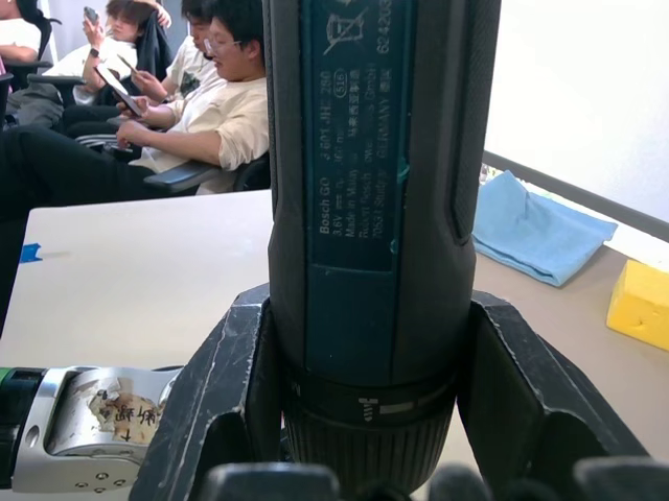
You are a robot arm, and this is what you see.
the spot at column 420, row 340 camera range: 0.067 meters
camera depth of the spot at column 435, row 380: 0.072 meters
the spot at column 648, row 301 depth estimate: 0.429 meters
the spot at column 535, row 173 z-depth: 0.866 meters
